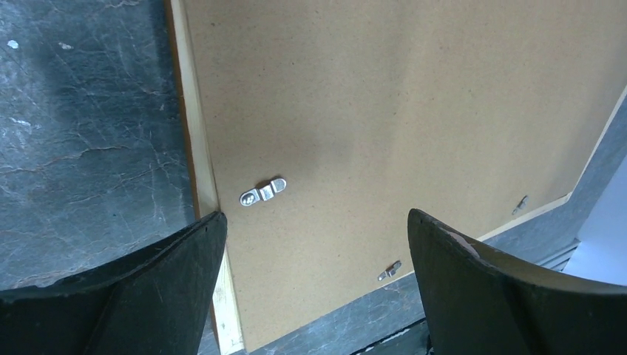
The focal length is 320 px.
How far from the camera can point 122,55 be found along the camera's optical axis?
120mm

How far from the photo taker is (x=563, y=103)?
0.979 feet

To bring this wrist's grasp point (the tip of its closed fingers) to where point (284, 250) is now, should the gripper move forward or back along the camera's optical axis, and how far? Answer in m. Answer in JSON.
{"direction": "forward", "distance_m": 0.048}

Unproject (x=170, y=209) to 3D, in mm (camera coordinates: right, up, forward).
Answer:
(-74, -15, 159)

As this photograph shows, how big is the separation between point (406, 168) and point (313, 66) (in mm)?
106

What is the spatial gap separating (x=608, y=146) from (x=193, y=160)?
21.79 inches

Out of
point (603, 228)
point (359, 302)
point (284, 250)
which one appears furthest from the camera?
point (603, 228)

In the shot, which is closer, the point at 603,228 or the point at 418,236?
the point at 418,236

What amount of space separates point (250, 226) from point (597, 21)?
0.31 m

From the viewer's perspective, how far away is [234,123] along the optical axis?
141 mm

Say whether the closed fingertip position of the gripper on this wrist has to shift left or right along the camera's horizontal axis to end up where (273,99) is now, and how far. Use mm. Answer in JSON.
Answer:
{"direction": "left", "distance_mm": 18}

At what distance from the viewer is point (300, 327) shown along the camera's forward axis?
0.27m

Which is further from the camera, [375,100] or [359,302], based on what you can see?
[359,302]

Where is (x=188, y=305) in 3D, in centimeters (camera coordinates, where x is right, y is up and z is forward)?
(-4.4, -4.3, 10.7)

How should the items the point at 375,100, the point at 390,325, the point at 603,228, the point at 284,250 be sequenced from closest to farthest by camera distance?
the point at 375,100 < the point at 284,250 < the point at 390,325 < the point at 603,228

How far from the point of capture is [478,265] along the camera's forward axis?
0.274 ft

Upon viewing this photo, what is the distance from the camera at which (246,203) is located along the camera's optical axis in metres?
0.16

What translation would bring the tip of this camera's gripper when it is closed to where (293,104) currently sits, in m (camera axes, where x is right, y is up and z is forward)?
(-0.010, 0.053, 0.001)

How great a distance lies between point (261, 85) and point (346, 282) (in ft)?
0.58

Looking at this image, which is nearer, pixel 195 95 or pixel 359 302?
pixel 195 95

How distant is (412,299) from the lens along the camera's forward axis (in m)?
0.35

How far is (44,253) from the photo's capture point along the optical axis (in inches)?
5.46

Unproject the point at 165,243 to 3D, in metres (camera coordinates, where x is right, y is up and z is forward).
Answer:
(-0.049, -0.021, 0.102)

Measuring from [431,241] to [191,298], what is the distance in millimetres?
87

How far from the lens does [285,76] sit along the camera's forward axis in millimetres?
141

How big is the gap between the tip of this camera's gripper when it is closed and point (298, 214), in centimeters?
4.0

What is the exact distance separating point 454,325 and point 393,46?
0.13 m
